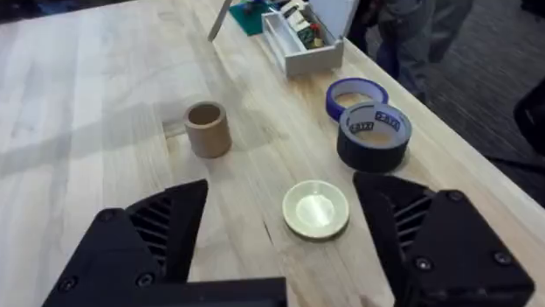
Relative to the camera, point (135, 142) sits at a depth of 19.2 in.
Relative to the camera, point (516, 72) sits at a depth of 75.0 in.
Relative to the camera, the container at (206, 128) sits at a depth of 16.5 in.
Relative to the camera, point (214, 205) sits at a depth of 15.8 in.
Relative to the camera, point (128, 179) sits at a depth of 17.3 in.
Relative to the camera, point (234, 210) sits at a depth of 15.5 in.
